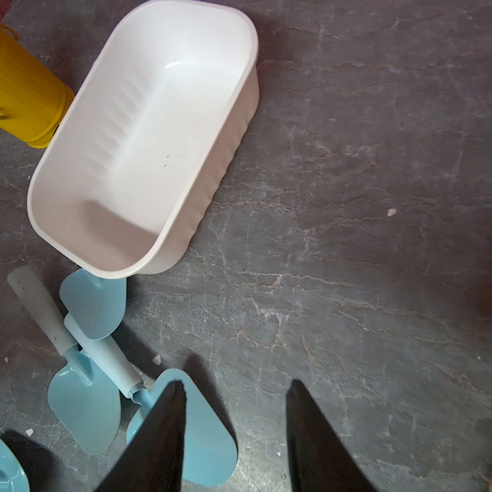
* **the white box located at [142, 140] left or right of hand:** left
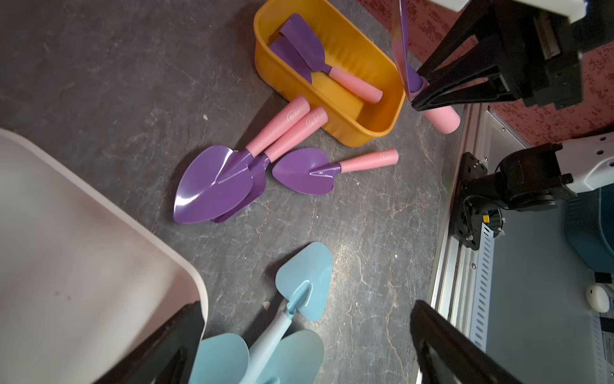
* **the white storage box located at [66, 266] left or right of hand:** left
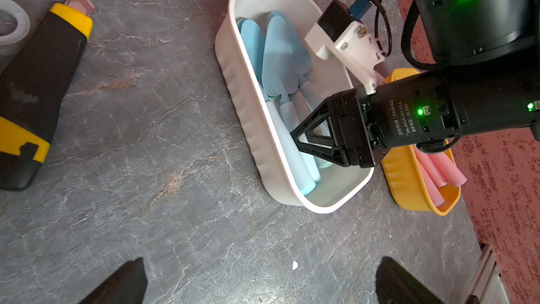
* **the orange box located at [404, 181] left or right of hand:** right
